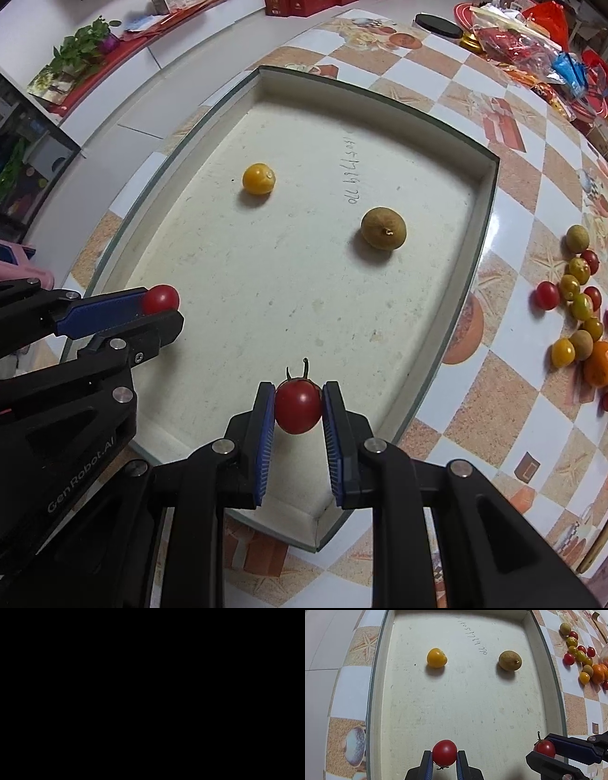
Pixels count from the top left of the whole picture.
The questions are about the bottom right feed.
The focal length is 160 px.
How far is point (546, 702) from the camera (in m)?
0.186
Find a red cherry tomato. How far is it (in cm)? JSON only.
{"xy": [444, 753], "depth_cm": 11.6}
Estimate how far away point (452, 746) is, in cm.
12.2
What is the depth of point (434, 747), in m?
0.122
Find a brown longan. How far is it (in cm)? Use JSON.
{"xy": [510, 660], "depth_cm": 16.8}
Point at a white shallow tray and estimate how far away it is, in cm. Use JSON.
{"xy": [384, 646], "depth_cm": 16.5}
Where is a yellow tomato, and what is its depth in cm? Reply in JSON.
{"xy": [436, 657], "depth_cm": 16.3}
